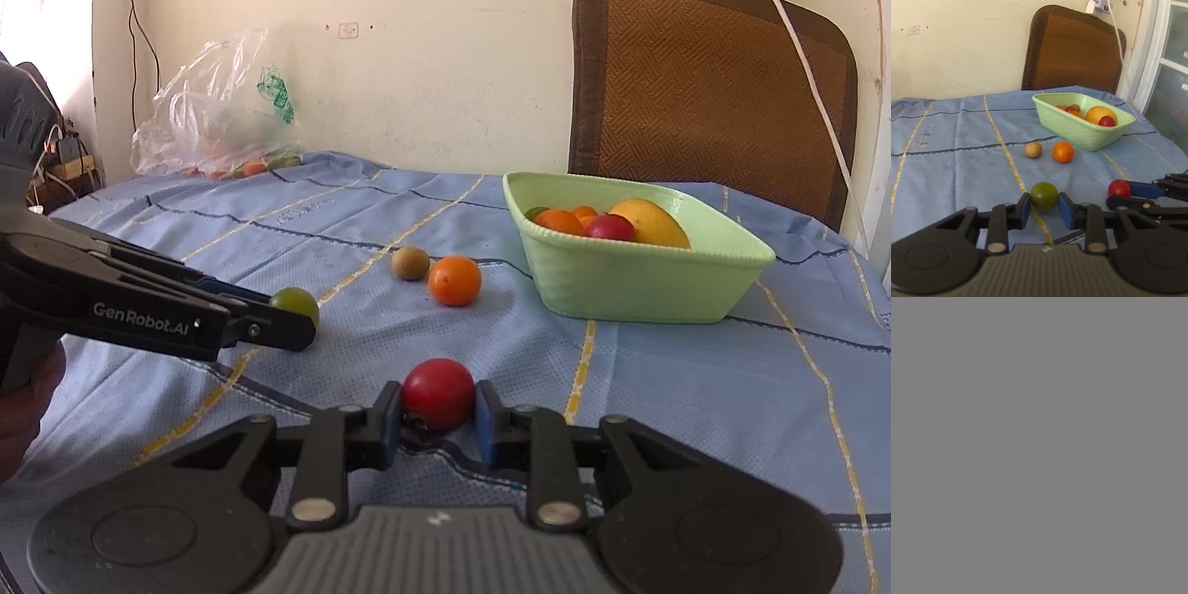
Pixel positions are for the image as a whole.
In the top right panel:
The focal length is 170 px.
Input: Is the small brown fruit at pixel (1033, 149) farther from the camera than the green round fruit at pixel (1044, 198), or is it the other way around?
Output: the small brown fruit
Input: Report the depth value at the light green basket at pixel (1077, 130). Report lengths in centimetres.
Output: 25.9 centimetres
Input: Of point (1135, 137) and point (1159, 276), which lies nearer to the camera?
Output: point (1159, 276)
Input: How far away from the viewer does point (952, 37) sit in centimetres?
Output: 32.5 centimetres
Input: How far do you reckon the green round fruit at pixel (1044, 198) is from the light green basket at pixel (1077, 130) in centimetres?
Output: 14.7 centimetres
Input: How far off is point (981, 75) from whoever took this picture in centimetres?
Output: 42.0 centimetres
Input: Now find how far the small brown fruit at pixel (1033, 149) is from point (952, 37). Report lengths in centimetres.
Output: 37.3 centimetres
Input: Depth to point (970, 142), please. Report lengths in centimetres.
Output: 24.6 centimetres
